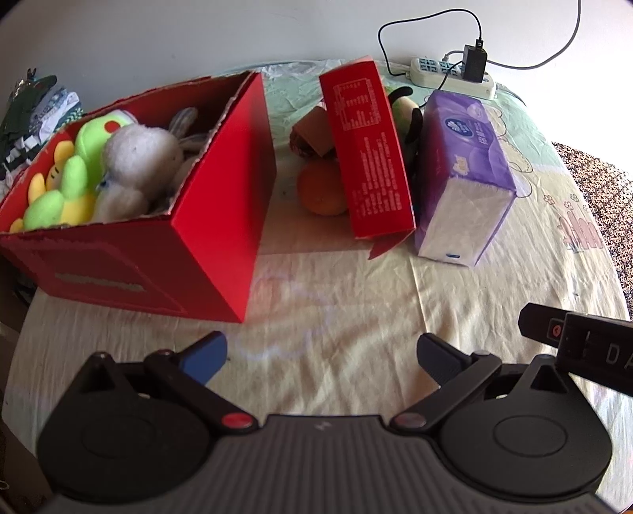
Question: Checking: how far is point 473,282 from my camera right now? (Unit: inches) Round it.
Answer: 9 in

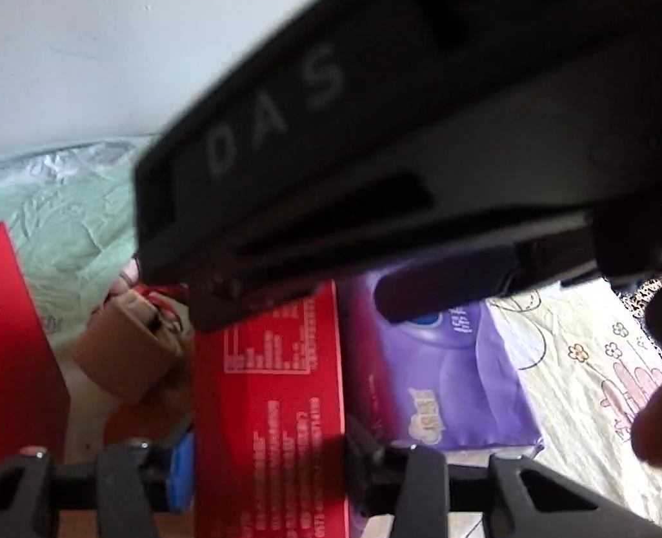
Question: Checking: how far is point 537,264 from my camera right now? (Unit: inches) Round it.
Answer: 5 in

